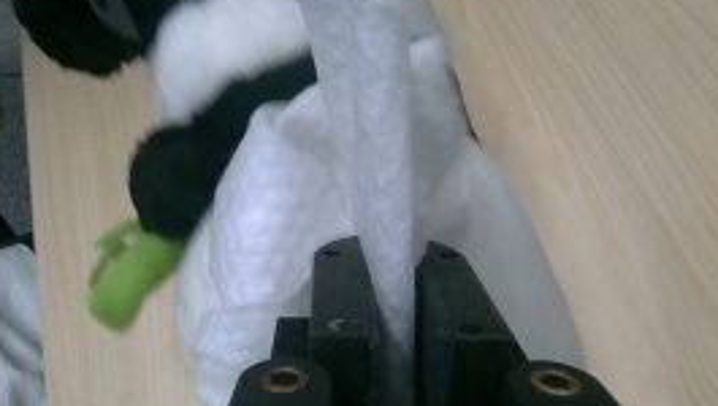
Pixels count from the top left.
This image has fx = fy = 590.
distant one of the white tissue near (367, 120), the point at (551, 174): the point at (551, 174)
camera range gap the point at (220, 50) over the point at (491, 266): 5 cm
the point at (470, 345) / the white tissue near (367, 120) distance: 4 cm
